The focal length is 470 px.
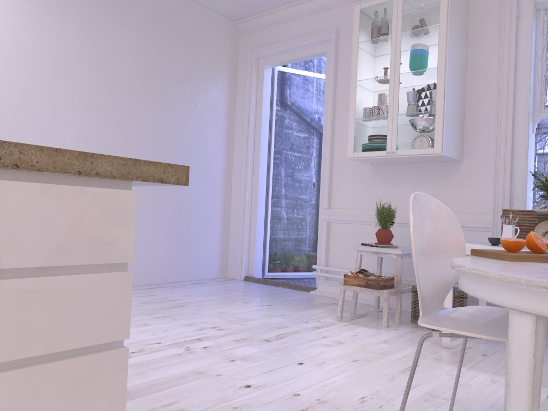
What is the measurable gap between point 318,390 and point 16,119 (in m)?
3.11

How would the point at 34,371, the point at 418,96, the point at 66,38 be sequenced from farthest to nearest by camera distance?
1. the point at 66,38
2. the point at 418,96
3. the point at 34,371

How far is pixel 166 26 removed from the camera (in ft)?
15.5

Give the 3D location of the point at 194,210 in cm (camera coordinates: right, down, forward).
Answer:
(-84, 5, 504)

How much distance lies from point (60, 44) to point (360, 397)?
3589 millimetres

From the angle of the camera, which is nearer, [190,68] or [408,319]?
[408,319]

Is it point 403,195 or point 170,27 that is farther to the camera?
point 170,27

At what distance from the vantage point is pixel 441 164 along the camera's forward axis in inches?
152

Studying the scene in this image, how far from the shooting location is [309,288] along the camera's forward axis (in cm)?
465

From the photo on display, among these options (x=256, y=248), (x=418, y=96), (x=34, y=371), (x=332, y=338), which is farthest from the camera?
(x=256, y=248)

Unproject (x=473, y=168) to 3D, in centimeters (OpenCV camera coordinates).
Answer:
(155, -29, 368)

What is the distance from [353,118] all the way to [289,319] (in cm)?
174

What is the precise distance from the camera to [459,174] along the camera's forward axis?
3.75 metres

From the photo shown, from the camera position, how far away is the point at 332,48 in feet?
15.1

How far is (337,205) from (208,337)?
83.1 inches

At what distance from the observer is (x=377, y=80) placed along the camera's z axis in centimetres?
383

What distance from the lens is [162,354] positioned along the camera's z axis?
2436 millimetres

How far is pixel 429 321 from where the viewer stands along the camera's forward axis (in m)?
1.48

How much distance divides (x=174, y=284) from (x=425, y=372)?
2921mm

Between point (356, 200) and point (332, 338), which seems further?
point (356, 200)

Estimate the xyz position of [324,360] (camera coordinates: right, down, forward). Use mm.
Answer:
(262, 803, 2461)

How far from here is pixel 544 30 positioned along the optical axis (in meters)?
3.53

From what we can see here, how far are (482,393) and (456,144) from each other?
81.4 inches
